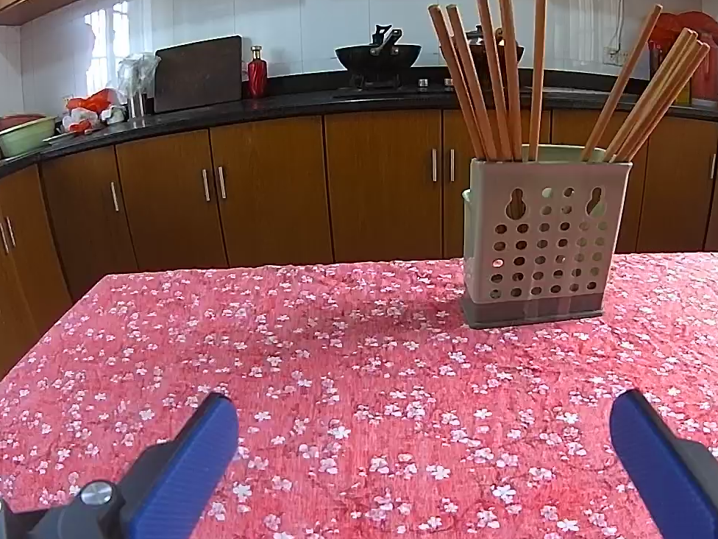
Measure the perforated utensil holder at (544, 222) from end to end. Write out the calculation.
True size ≈ 15.4 cm
Edges: (545, 321), (548, 145)
Size in the image = √((548 − 545)² + (321 − 145)²) = 176 px
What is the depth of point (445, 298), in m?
0.427
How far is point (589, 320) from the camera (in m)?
0.388
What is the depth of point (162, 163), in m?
1.291
